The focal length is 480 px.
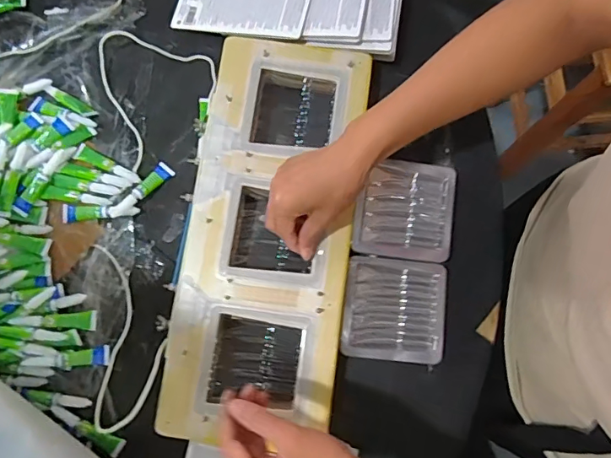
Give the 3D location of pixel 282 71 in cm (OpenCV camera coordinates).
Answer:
(-2.6, -17.6, 53.2)

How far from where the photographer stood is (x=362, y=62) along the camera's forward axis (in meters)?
0.530

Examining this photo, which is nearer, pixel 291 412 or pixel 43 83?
pixel 291 412

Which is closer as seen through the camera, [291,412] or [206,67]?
[291,412]

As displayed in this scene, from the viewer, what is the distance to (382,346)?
49.6 cm

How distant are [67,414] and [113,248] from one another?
0.577 ft

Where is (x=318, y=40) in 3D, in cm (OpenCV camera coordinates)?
(1.5, -21.1, 53.0)

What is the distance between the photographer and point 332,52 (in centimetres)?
53.0

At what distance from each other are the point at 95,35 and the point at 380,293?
0.454m

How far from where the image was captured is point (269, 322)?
1.597 ft

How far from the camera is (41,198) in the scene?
52.7cm

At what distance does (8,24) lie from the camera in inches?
22.97

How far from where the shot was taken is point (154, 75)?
570 mm

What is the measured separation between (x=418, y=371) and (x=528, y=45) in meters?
0.333

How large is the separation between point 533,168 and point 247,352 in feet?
3.203

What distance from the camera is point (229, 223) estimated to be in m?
0.509

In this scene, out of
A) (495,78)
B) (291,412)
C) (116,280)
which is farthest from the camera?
(116,280)

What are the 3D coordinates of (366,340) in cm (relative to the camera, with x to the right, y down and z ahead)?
(6.4, 11.5, 49.7)

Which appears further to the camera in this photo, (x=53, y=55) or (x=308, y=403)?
(x=53, y=55)

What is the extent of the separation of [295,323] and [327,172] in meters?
0.160

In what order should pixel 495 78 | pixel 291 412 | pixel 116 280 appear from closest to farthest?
pixel 495 78 < pixel 291 412 < pixel 116 280

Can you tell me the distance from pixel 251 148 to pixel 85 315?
0.828 feet

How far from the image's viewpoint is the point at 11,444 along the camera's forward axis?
433 mm
